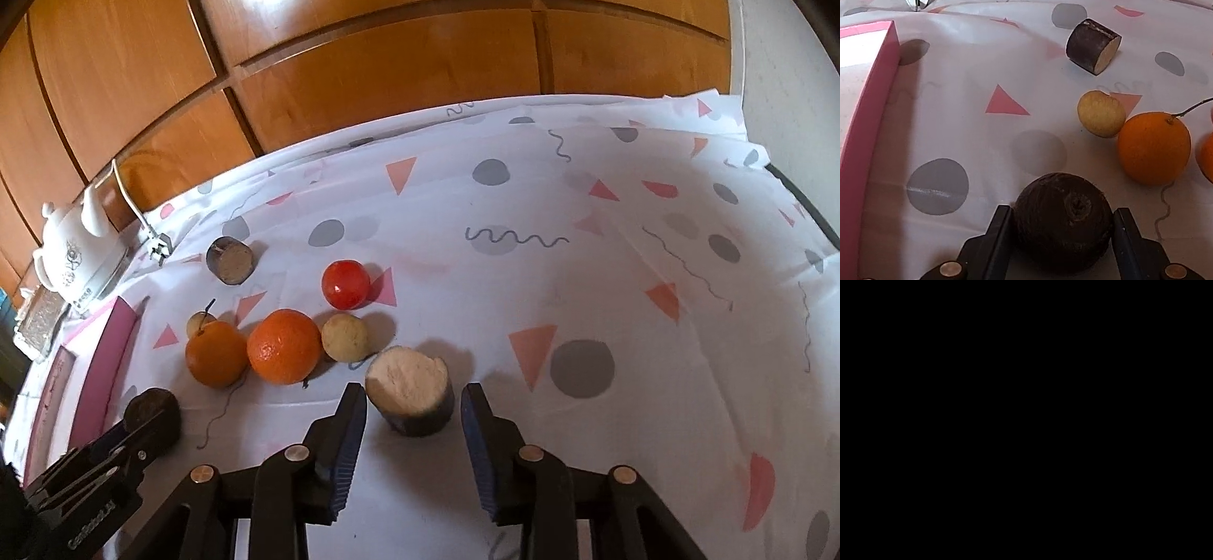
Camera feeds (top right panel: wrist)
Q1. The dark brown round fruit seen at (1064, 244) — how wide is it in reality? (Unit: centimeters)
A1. About 4.0 centimeters.

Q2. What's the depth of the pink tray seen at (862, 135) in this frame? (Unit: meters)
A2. About 0.113 meters.

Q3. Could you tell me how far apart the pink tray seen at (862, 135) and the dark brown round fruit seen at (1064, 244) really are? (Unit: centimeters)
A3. About 10.3 centimeters.

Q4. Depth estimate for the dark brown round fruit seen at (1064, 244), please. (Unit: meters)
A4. About 0.100 meters.

